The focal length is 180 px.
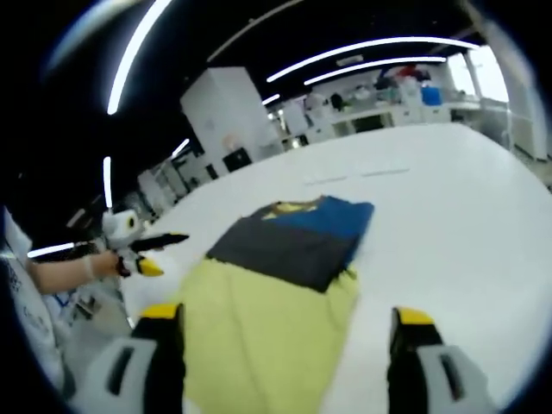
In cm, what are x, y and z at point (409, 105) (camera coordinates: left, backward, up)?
(-147.5, -142.3, 138.4)

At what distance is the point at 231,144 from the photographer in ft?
8.938

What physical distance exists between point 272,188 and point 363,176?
31.2cm

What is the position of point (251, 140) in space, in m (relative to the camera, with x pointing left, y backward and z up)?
(0.546, -2.739, 1.360)

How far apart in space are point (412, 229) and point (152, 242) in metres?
0.490

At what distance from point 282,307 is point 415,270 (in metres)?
0.164

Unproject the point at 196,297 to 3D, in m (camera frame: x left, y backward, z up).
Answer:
(0.159, -0.278, -0.134)

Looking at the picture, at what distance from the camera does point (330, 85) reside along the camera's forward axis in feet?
14.716

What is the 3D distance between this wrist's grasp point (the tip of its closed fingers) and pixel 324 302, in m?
0.074

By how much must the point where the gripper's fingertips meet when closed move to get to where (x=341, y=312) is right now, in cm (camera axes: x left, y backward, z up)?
(-4.8, -3.6, -3.7)

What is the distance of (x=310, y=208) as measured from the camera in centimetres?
36.7

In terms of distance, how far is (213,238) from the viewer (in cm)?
46.7

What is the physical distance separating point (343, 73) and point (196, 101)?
15.227 ft

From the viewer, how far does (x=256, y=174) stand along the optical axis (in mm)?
933

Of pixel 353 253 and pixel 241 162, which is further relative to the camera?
pixel 241 162

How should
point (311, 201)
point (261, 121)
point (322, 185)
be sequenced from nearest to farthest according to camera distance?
point (311, 201) → point (322, 185) → point (261, 121)

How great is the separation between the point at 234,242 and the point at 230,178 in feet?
3.143

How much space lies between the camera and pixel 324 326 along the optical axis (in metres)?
0.160

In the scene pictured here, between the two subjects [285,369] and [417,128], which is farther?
[417,128]

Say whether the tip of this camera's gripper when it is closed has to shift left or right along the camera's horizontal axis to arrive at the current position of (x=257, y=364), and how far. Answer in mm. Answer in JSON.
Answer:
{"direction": "left", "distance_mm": 40}

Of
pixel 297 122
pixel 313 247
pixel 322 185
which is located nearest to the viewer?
pixel 313 247

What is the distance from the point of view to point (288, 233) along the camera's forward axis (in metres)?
0.324

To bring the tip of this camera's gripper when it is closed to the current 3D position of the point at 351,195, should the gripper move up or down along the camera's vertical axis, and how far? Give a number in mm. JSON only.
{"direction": "up", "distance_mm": 113}

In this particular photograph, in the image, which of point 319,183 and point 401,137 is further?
point 401,137

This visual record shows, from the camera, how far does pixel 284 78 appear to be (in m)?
4.187

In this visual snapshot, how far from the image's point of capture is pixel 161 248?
0.351 meters

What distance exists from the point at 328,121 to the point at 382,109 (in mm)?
753
